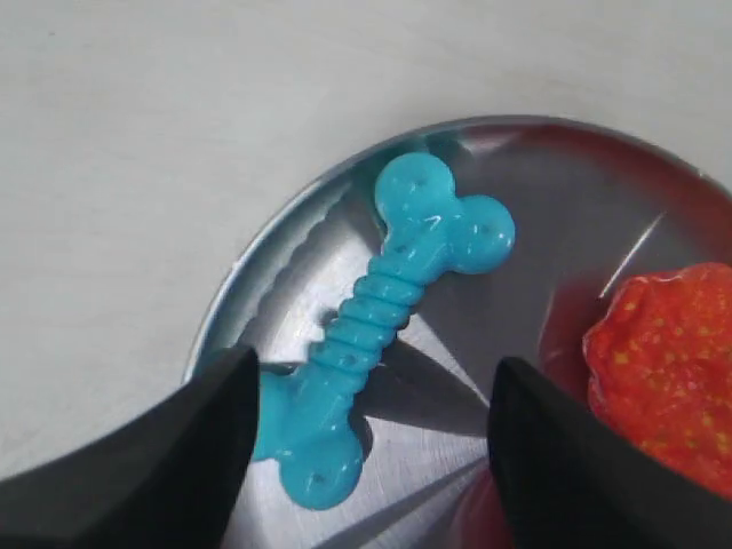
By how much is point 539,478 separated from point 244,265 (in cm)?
15.7

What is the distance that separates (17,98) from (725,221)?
0.307m

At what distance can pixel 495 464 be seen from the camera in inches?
4.43

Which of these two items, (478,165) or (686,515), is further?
(478,165)

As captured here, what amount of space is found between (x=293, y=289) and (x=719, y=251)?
0.577ft

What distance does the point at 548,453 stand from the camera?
0.288 feet

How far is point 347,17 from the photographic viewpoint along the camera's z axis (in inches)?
10.22

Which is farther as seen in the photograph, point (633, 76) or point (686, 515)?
point (633, 76)

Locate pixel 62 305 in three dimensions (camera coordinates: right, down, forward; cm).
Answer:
(-12.5, 2.3, 23.5)

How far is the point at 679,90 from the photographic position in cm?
26.1

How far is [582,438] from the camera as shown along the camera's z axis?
85mm

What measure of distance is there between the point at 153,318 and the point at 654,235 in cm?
21.1

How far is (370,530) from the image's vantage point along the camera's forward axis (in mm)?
218

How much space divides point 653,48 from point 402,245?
16.0 cm

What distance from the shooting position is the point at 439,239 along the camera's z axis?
0.683 ft

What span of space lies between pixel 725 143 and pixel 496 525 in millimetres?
195

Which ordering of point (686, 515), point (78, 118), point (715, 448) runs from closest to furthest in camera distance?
point (686, 515) < point (715, 448) < point (78, 118)

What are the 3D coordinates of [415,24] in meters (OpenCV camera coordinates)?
(0.023, -0.104, 0.260)

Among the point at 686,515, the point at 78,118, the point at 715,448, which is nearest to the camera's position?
the point at 686,515

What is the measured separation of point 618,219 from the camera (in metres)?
0.237

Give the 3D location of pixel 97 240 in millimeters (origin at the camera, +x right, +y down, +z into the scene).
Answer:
(-113, -4, 241)

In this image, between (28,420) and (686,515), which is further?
(28,420)

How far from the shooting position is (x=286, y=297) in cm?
22.2
